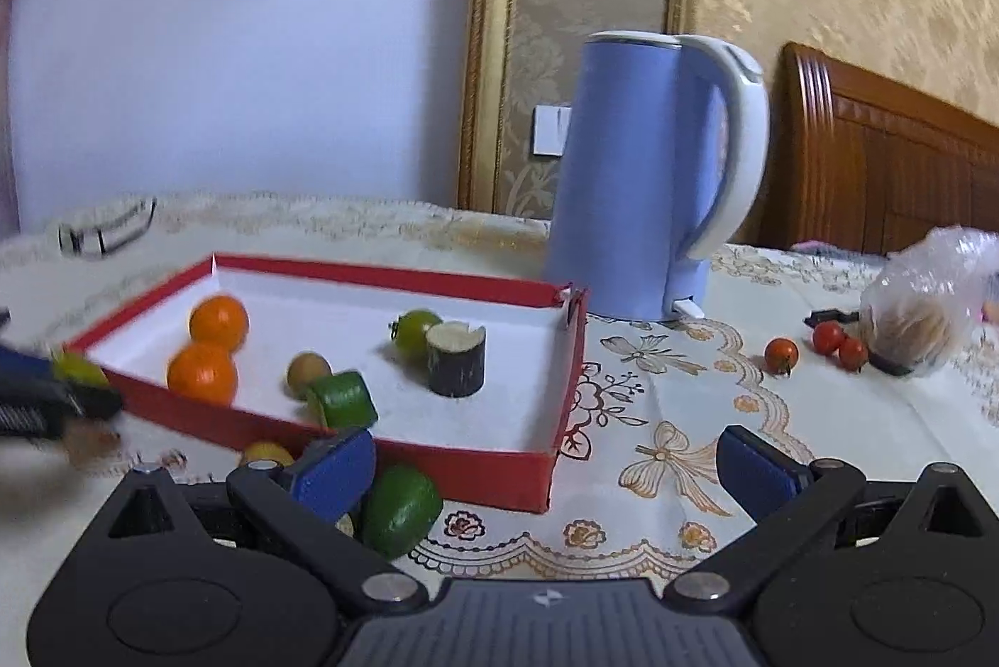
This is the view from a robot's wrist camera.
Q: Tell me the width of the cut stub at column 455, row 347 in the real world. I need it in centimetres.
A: about 3 centimeters
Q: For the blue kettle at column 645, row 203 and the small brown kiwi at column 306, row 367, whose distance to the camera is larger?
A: the blue kettle
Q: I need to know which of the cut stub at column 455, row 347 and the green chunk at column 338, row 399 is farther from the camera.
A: the cut stub
